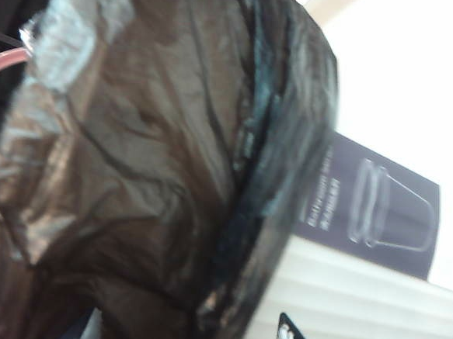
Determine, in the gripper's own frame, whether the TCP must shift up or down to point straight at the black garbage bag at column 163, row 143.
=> It's up.
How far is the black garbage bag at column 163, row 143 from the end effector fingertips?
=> I'd put it at 1.9 inches.
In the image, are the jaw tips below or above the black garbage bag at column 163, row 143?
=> The jaw tips appear below the black garbage bag at column 163, row 143 in the image.
